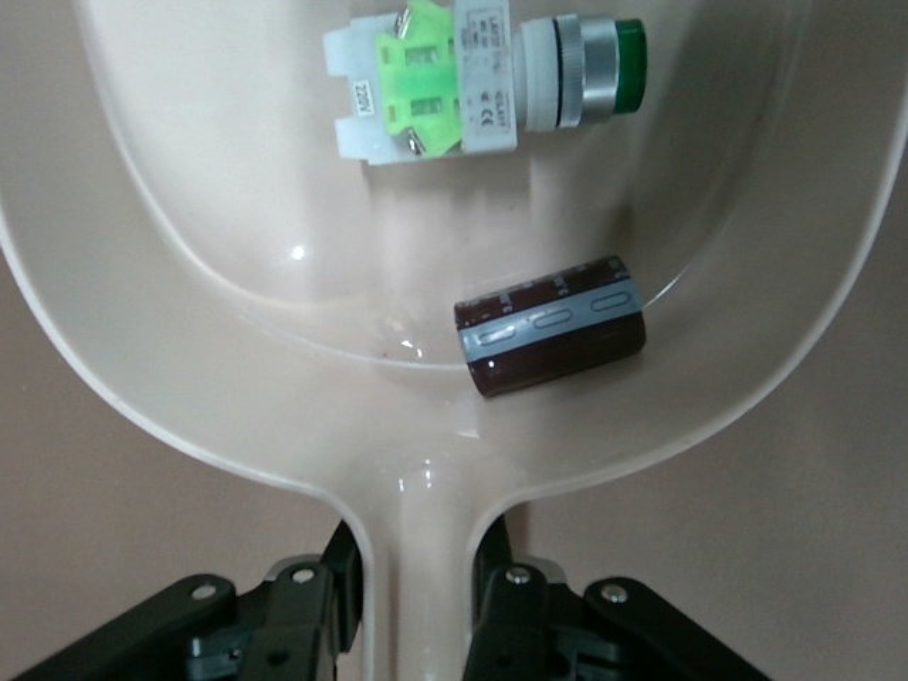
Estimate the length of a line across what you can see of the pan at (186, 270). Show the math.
Physical span ≈ 19.1 cm
Opposite edges: (50, 340), (817, 340)
Span in the image = 817 - 50 = 767 px
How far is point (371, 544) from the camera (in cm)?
13.7
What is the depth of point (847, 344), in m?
0.177
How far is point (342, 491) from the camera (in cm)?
14.4
